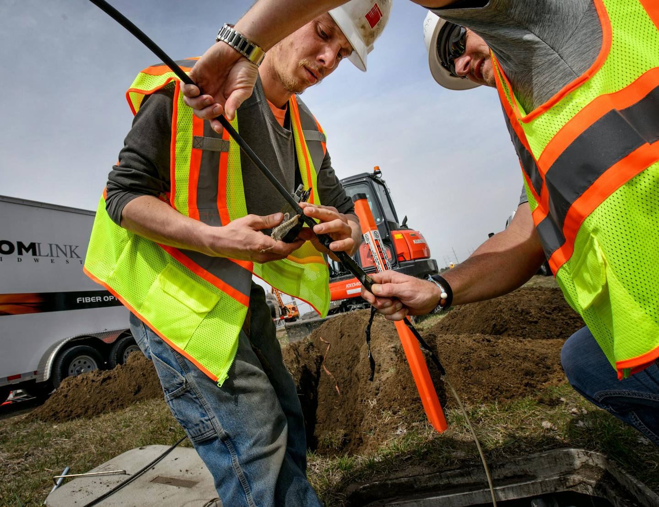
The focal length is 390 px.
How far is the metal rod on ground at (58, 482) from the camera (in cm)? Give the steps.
Edge pixels: (69, 466), (49, 495)
Physical span ≈ 24.3 cm
Span in the image = √((69 − 49)² + (495 − 466)²) = 35 px
Depth = focal length × physical span ÷ span in the image = 390 × 24.3 ÷ 35 = 270.8 cm
